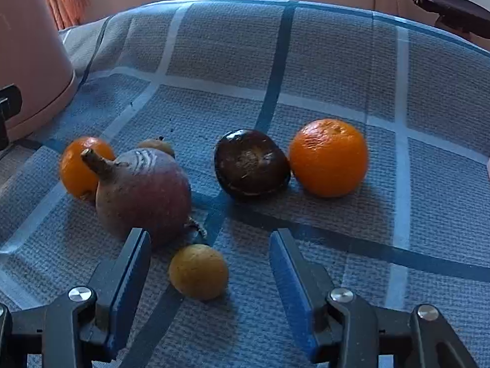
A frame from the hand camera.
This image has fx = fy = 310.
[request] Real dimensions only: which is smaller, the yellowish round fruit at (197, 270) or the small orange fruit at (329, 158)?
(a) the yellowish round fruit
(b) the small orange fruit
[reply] (a) the yellowish round fruit
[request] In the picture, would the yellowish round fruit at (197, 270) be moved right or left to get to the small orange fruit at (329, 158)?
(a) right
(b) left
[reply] (a) right
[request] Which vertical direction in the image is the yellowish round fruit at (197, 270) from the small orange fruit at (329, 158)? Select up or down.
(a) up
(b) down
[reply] (b) down
